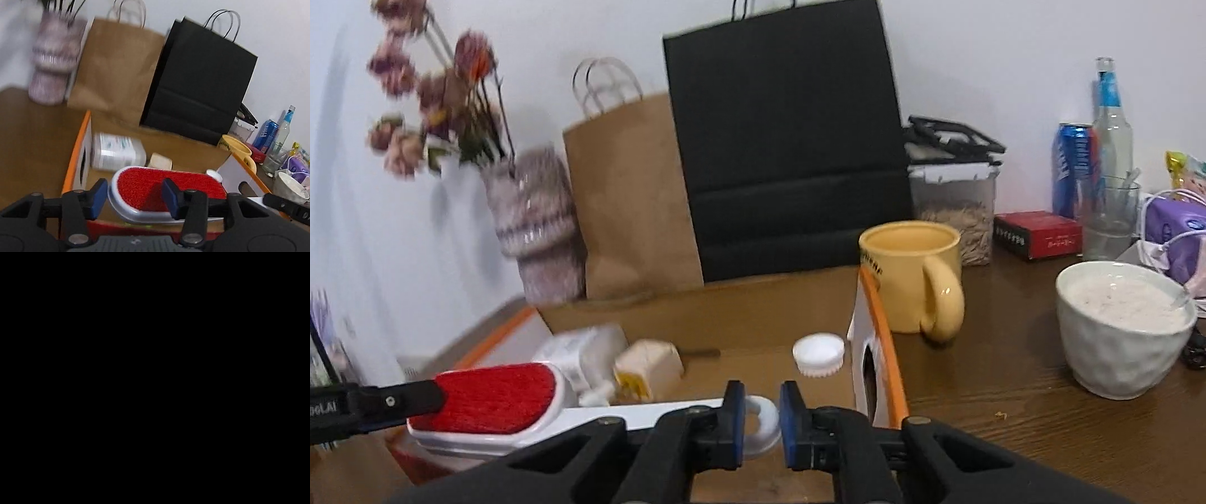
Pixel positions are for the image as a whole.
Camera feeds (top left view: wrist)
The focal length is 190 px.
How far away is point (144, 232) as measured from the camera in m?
0.133

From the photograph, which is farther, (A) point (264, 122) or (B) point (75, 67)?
(A) point (264, 122)

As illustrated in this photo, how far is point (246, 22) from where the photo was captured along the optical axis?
1.815 feet

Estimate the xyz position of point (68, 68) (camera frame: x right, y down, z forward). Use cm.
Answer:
(-21.6, -15.1, 44.5)

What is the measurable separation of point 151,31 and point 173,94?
0.599 feet

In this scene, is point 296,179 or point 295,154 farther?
point 295,154

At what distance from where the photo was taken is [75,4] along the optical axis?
456mm

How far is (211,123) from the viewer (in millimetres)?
543

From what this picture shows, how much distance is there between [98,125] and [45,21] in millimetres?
302

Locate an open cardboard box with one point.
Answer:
[80, 153]

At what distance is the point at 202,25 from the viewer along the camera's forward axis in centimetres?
45.2

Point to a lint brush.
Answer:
(189,185)

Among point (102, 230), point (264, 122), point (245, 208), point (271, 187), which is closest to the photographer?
point (245, 208)

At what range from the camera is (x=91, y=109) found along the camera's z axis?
0.504 m

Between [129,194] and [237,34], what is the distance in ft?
2.087

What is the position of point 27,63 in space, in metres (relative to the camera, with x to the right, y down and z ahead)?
(-0.396, -0.205, 0.495)

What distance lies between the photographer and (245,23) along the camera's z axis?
1.817 ft

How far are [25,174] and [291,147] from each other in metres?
1.036

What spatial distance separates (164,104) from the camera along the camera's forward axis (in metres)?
0.505
